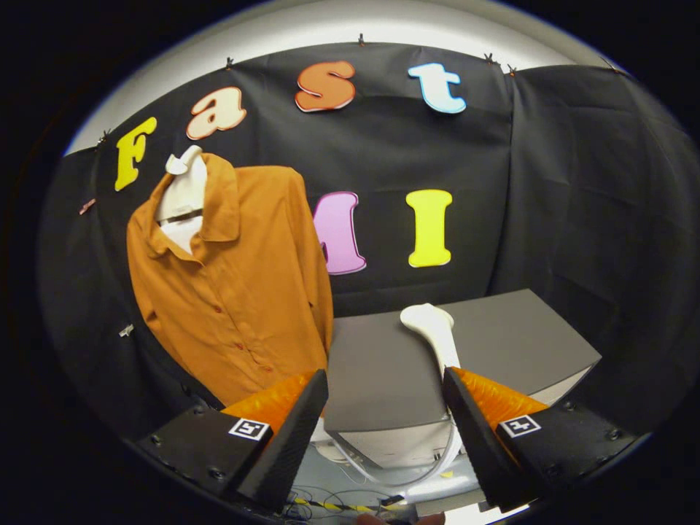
Straight-line distance, the point at (278, 308) to the white steamer seen at (433, 332)? Answer in millimeters.

About 277 millimeters apart.

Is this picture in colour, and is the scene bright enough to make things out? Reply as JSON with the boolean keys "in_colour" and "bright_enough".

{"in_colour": true, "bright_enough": true}

The point at (522, 216) or the white steamer seen at (433, 332): which one is farther away from the camera?

The point at (522, 216) is further.

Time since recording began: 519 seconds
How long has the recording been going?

The recording has been going for 519 seconds.

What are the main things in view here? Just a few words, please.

Shirt, hanger, cut-out letters, black curtain, grey surface, gripper jaws

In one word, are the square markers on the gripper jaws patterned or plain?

Patterned

